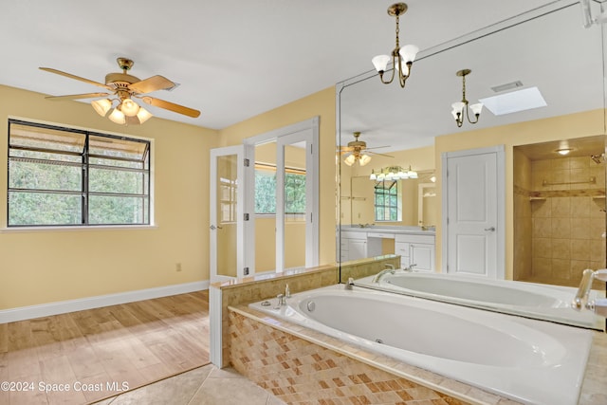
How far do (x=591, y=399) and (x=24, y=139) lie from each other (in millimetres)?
4628

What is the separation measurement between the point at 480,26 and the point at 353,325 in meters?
2.15

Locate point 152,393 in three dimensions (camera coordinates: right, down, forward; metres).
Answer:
(-0.86, 1.08, 1.85)

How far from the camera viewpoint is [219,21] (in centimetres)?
207

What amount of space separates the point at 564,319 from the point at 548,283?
8.3 inches

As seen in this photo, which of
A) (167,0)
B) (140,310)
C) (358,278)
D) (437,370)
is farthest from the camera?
(140,310)

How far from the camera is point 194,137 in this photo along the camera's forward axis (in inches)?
180

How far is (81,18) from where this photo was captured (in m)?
2.04

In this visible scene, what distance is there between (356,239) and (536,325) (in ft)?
4.71

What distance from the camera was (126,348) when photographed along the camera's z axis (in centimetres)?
254

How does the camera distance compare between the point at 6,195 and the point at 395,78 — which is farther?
the point at 6,195

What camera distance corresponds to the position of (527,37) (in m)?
1.93

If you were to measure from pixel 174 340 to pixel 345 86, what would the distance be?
2633 mm

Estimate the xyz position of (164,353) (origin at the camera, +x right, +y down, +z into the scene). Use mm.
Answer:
(-1048, 1137, 2449)

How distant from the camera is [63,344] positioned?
2.61 m

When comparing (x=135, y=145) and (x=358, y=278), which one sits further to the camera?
(x=135, y=145)

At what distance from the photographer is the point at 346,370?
4.69 feet

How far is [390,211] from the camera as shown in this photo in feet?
8.63

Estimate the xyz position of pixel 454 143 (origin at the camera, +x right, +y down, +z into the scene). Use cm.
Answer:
(105, -41, 225)

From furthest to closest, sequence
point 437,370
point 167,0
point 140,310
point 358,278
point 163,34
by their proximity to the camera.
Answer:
point 140,310
point 358,278
point 163,34
point 167,0
point 437,370

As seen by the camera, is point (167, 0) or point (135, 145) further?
point (135, 145)

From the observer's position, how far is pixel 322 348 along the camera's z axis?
1.53 m

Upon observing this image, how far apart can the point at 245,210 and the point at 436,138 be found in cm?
250
